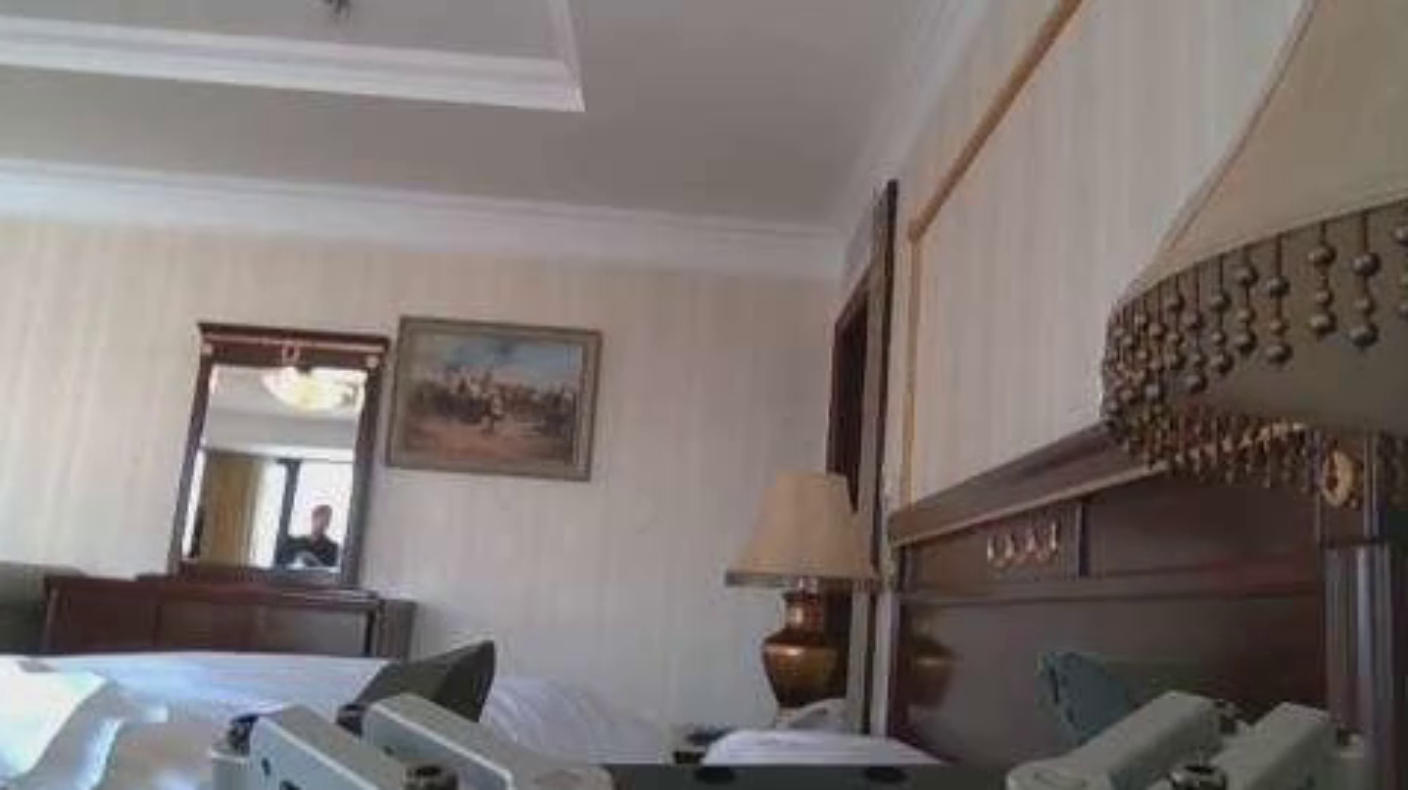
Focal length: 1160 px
* **the framed painting at 498,400 real width:** 0.77m
* **deeper of the framed painting at 498,400 and the headboard at 1253,597:** the framed painting
* **true distance the framed painting at 498,400 to the headboard at 1253,597:** 3.69m
